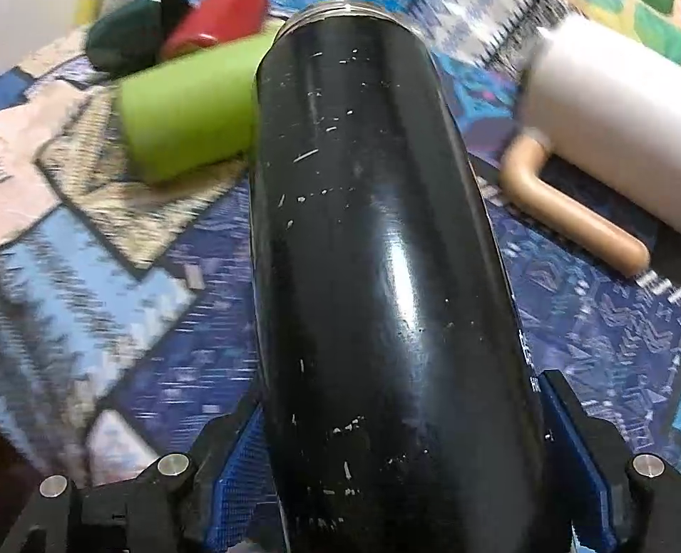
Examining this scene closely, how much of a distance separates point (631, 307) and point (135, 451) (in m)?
0.240

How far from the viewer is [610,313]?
18.3 cm

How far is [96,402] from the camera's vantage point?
0.576 ft

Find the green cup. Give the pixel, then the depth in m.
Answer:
[192,117], 0.206 m

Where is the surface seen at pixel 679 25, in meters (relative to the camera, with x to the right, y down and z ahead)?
(0.434, -0.339, 0.382)

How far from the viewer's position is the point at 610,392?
0.165 metres

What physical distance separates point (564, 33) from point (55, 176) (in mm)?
325

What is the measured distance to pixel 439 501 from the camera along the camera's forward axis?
0.211ft

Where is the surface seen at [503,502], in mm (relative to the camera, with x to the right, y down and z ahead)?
(27, 39, 65)

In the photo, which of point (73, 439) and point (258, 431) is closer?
point (258, 431)

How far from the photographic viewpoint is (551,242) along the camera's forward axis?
0.677 ft

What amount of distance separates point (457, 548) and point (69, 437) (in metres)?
0.193

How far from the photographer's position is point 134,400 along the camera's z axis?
0.176 metres

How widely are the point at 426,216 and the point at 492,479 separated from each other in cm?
5.2

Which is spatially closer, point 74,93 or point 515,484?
point 515,484

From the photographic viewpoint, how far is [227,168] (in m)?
0.246

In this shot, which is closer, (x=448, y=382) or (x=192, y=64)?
(x=448, y=382)

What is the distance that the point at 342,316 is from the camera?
0.079m
